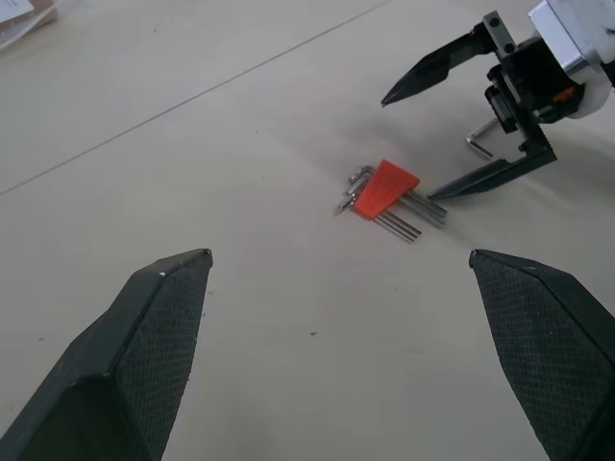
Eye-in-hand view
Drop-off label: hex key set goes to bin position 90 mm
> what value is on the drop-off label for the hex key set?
The label says 90 mm.
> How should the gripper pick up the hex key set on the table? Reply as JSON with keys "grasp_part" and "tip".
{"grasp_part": "the red plastic holder", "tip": "Close across the sides of the holder and lift gently so the loose keys don't slide out."}
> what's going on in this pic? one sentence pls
Seen from a wrist camera with two dark fingers at the bottom edges, another black gripper reaches in from the upper right near a red holder of metal hex keys, with a single L-shaped key lying close by on a light surface.
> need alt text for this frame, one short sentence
A black two-finger robot gripper beside a red-held set of hex keys on a pale tabletop.
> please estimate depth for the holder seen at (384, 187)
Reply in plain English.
From where the picture was taken, the holder seen at (384, 187) is about 256 millimetres away.
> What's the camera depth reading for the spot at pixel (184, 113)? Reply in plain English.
The distance between the camera and the spot at pixel (184, 113) comes out to 306 millimetres.
